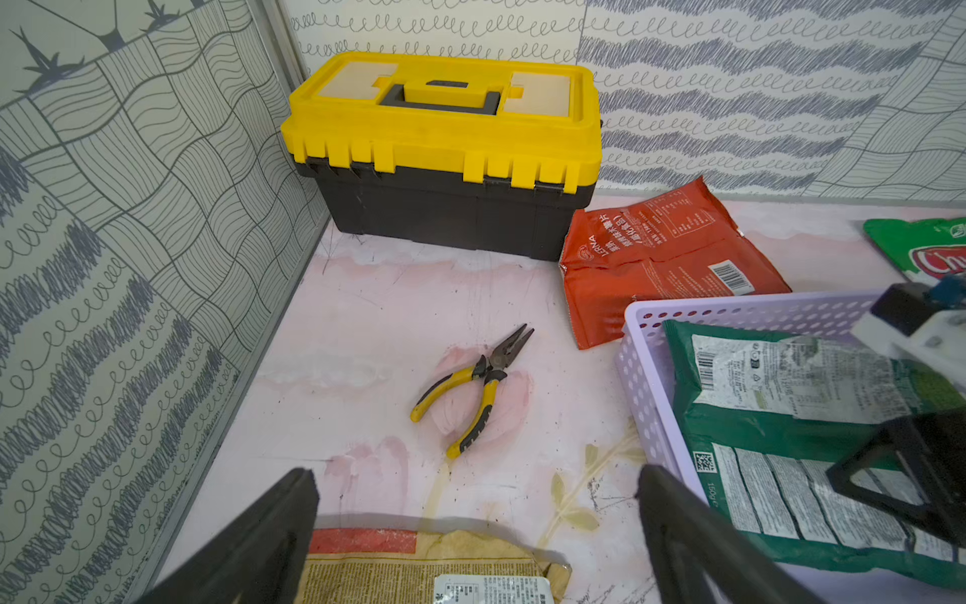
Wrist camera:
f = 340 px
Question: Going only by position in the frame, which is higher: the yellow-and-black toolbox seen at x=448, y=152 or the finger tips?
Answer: the yellow-and-black toolbox seen at x=448, y=152

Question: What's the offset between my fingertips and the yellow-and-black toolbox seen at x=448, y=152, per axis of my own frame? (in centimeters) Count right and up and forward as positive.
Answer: [-3.0, +5.2, +31.7]

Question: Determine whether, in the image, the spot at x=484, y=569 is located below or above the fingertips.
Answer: below

